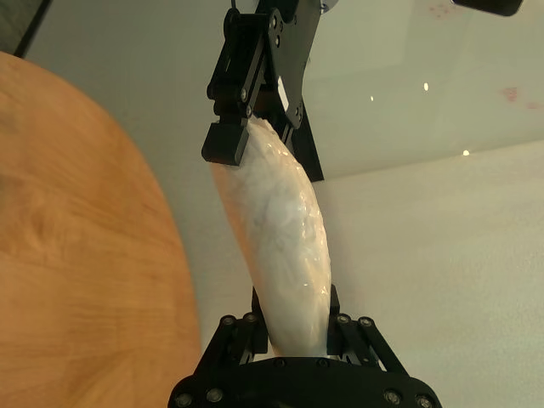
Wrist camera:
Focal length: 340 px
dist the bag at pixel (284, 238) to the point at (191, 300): 51 cm
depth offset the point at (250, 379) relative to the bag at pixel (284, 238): -5 cm
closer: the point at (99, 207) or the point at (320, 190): the point at (99, 207)
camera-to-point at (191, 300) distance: 61 cm
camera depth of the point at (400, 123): 83 cm
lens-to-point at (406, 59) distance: 95 cm
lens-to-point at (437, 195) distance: 70 cm
